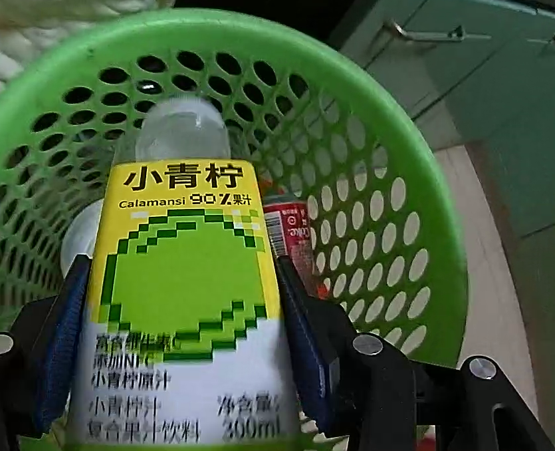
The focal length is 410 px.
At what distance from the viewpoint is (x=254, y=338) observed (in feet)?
0.316

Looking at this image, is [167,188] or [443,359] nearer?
[167,188]

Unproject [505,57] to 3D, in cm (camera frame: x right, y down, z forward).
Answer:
(38.2, -24.1, 54.5)

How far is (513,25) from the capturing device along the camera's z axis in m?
0.432

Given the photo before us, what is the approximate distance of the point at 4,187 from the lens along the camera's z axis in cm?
16.2

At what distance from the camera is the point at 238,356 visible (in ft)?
0.304

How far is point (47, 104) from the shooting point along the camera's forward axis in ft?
0.545

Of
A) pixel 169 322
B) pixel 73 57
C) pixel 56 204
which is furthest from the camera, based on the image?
pixel 56 204

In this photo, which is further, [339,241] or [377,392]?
[339,241]

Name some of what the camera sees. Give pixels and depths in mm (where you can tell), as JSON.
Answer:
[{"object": "green perforated basket", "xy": [413, 210], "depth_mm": 247}, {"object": "clear juice bottle", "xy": [183, 303]}]

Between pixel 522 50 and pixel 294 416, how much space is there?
68.4 cm

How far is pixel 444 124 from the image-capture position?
832mm

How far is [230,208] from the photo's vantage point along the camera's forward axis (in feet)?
0.398

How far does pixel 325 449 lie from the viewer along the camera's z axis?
0.669 feet

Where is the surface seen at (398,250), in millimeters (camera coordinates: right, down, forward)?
(79, 18, 259)

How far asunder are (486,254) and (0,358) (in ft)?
4.614

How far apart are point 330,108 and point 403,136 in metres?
0.050

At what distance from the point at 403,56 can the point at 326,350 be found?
40.1 cm
